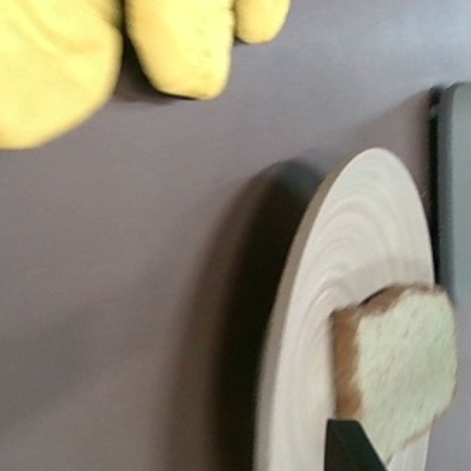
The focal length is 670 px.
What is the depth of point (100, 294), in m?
0.260
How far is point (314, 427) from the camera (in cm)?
37.4
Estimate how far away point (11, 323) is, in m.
0.223
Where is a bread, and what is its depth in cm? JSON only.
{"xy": [395, 363], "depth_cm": 42.9}
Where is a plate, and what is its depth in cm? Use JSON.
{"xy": [361, 240], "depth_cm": 42.2}
